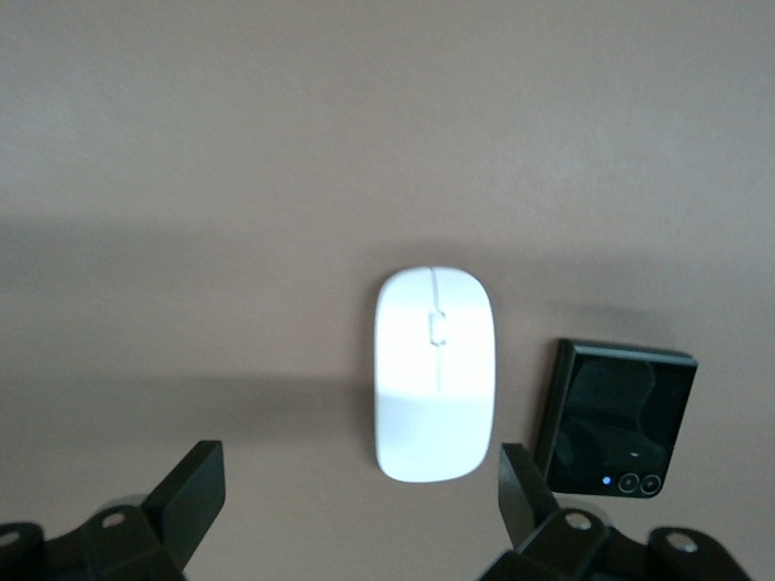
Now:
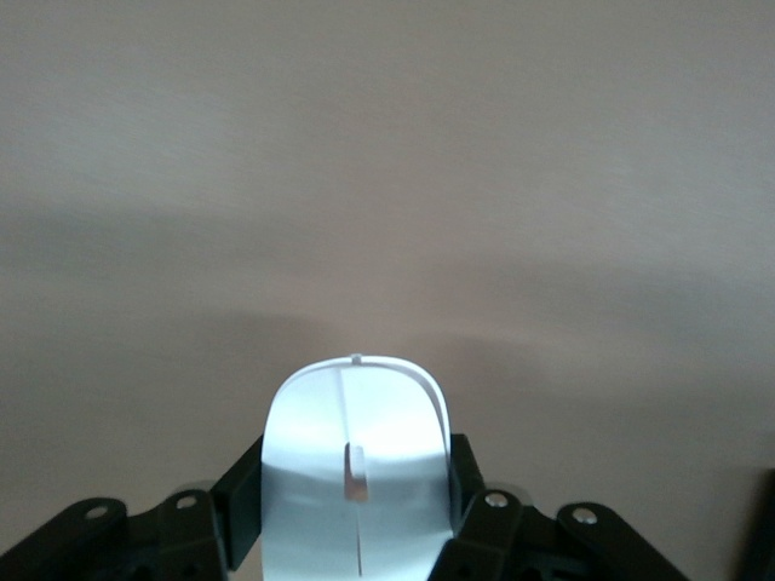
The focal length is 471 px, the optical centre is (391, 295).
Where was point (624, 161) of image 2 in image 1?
[378, 30]
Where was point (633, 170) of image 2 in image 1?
[388, 40]
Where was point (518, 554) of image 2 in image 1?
on the gripper
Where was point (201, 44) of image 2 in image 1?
out of view
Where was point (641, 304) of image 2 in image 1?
[410, 181]
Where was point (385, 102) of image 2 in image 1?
out of view
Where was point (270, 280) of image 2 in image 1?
[2, 169]
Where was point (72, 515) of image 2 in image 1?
on the gripper
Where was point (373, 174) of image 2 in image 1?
[109, 46]
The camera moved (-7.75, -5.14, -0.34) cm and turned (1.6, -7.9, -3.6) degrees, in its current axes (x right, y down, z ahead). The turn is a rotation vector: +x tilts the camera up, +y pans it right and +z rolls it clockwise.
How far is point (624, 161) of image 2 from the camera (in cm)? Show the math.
Match in image 1: (378, 30)
Lens distortion: small
With the camera's turn undone = (378, 30) rotated by (-1.6, 7.9, 3.6) degrees = (459, 47)
Parallax in x = 459 - 624 = -165 px
Pixels from centre = 459 - 391 = 68 px
Depth = (focal length · move right - pixels from centre · move ahead) / parallax = (471 · (-7.75) - 68 · (-0.34)) / (-165) = (-3650.25 - (-23.12)) / (-165) = -3627.13 / (-165) = 22.0 cm
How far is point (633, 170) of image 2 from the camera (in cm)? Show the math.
Match in image 1: (388, 40)
Lens distortion: small
With the camera's turn undone = (388, 40) rotated by (-1.6, 7.9, 3.6) degrees = (468, 56)
Parallax in x = 468 - 633 = -165 px
Pixels from centre = 468 - 391 = 77 px
Depth = (focal length · move right - pixels from centre · move ahead) / parallax = (471 · (-7.75) - 77 · (-0.34)) / (-165) = (-3650.25 - (-26.18)) / (-165) = -3624.07 / (-165) = 22.0 cm
